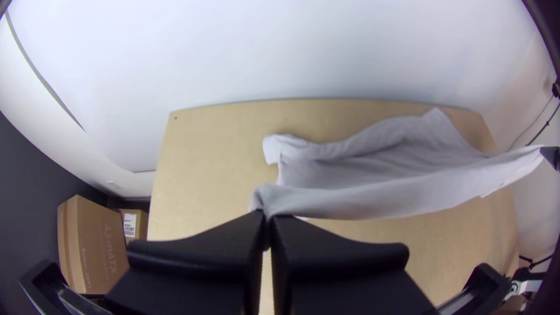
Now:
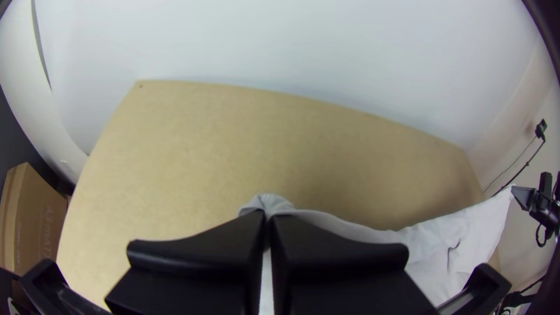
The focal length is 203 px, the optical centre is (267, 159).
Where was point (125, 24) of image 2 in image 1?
[142, 71]
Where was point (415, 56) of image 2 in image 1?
[418, 38]
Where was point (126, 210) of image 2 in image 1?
[200, 227]
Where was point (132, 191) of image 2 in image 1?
[200, 212]
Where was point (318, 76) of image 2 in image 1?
[330, 75]
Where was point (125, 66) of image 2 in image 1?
[156, 102]
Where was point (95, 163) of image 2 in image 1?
[161, 196]
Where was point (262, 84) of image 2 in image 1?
[282, 92]
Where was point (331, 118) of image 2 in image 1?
[347, 112]
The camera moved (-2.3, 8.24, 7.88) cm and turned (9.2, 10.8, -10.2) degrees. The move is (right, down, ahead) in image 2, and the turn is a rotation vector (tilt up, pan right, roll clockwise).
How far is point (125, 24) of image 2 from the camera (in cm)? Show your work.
In image 1: (142, 71)
Lens distortion: too large to triangulate
Estimated depth ≈ 26.9 cm
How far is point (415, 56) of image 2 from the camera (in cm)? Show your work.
In image 1: (418, 38)
Lens distortion: too large to triangulate
Estimated depth ≈ 35.4 cm
